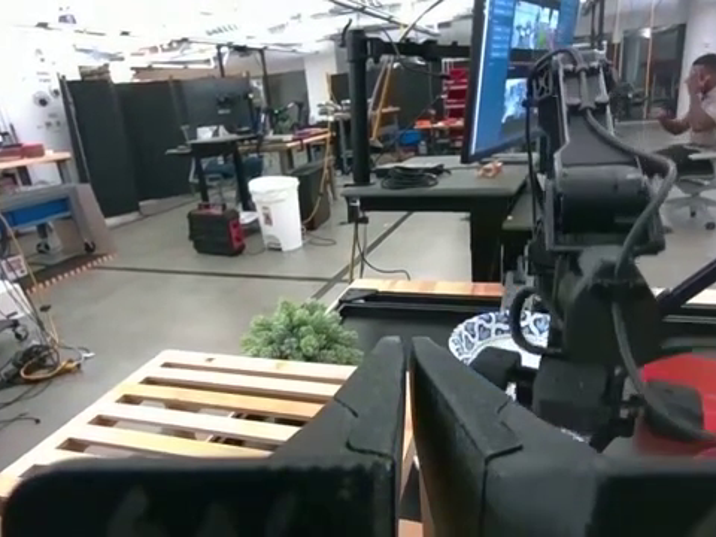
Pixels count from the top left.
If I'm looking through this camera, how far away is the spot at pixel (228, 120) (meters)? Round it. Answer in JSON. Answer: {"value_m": 5.0}
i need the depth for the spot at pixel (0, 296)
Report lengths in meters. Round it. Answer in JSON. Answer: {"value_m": 3.2}
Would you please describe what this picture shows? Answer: A robot gripper points over a slatted wooden surface with a green plant beside it, in a large workshop with desks, equipment and a person in the background.
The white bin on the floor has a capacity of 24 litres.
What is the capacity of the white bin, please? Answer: 24 litres
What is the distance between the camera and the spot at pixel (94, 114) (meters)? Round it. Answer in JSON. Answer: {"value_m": 5.0}
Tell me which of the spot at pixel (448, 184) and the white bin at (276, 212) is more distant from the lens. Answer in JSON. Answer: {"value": "white bin at (276, 212)"}
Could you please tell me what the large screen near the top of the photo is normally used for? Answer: It is normally used for displaying images and information from a computer.
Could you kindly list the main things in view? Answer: I can see a black gripper, a slatted wooden rack, a green plant, a blue-and-white patterned dish, a robot arm, a monitor, a white bin, tables, cables and a person.
